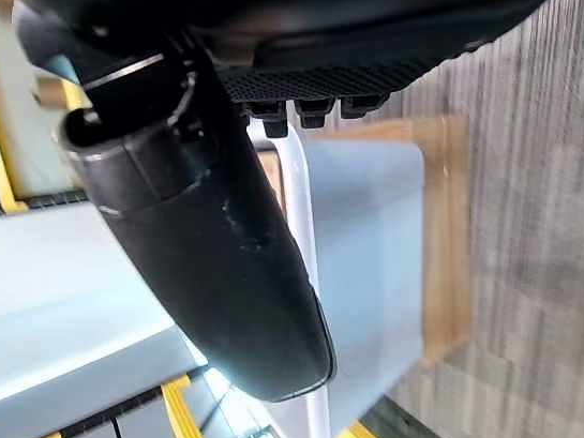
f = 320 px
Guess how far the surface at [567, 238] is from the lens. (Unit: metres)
Approximately 0.609m.

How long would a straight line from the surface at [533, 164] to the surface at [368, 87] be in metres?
Approximately 0.700m.

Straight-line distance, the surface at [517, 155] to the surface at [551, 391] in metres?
Approximately 0.486m.

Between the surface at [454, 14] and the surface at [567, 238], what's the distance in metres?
Approximately 0.734m.

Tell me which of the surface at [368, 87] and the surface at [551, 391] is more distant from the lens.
The surface at [551, 391].

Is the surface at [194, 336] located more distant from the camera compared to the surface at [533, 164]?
No.

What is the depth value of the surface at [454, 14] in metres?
Approximately 0.052m.

